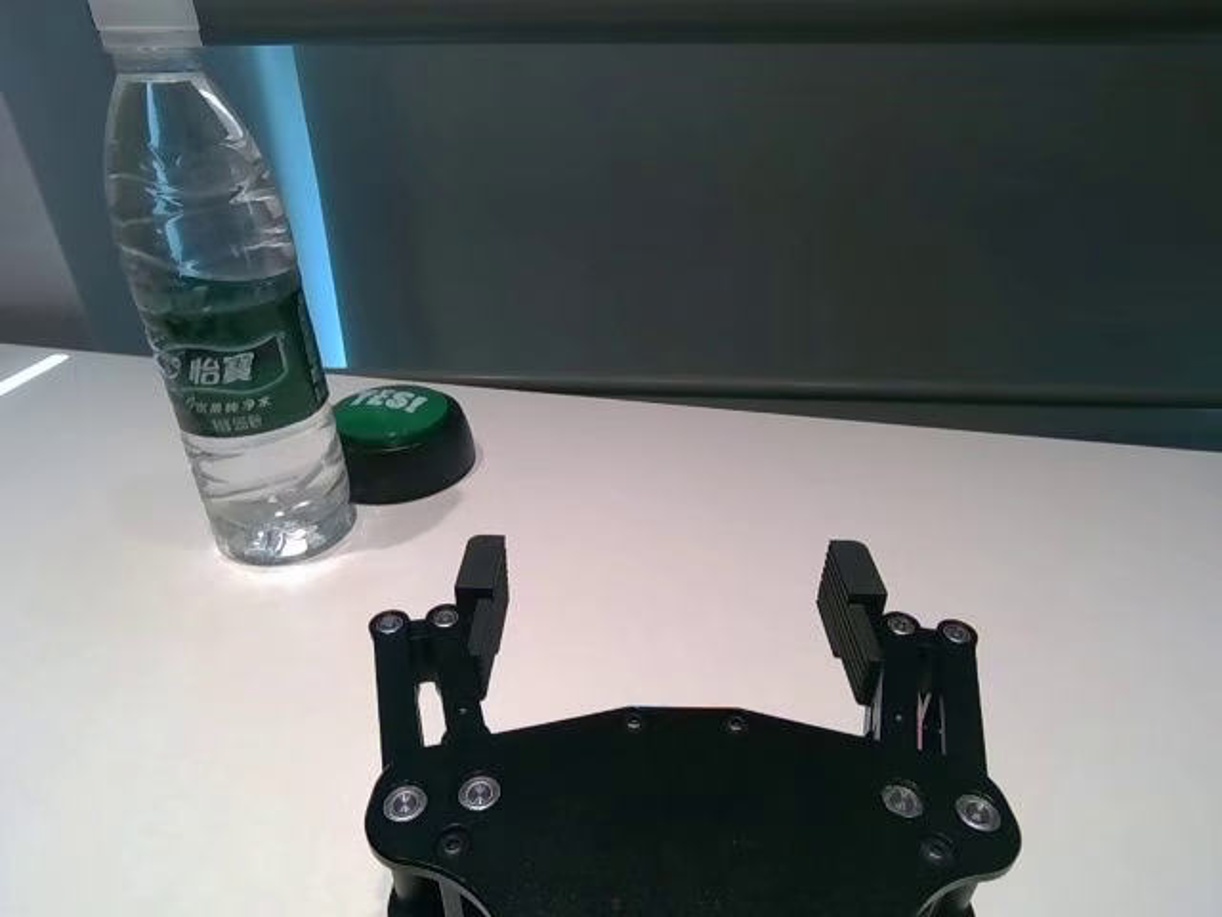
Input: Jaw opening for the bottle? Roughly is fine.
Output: Roughly 61 millimeters.
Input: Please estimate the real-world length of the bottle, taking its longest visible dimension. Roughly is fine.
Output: Roughly 207 millimeters.
